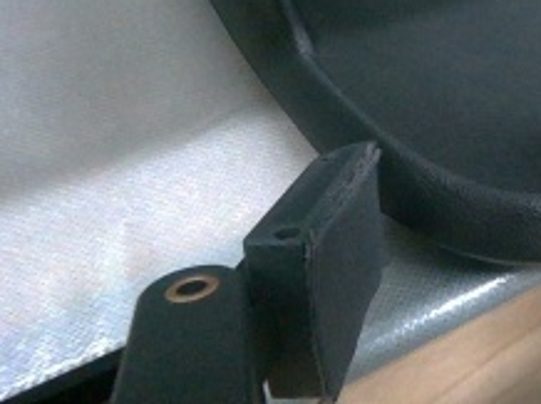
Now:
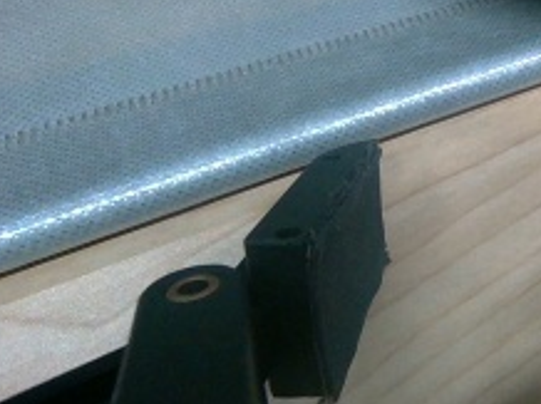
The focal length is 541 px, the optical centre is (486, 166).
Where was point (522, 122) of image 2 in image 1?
[411, 386]
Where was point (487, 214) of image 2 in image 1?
out of view
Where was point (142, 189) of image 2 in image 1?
out of view
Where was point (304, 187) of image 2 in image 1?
on the gripper
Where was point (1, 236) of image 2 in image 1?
out of view
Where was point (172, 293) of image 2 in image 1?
on the gripper
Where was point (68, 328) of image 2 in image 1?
out of view
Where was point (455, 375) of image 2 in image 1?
out of view
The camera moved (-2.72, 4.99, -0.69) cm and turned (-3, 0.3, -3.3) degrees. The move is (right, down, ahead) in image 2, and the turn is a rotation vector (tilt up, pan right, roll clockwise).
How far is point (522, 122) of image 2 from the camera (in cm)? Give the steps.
Same point in image 1: (411, 386)
Lens distortion: small
Without the rotation = (411, 386) rotated by (3, -0.3, 3.3) degrees = (398, 349)
Shift in y = 349 - 122 = 227 px
Pixels from centre = 349 - 166 = 183 px
Depth = (focal length * move down - pixels from centre * move ahead) / shift = (541 * 4.99 - 183 * (-0.69)) / 227 = (2699.59 - (-126.27)) / 227 = 2825.86 / 227 = 12.4 cm
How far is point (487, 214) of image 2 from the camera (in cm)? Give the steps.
Same point in image 1: out of view, so can't triangulate
Estimated depth: about 11.2 cm
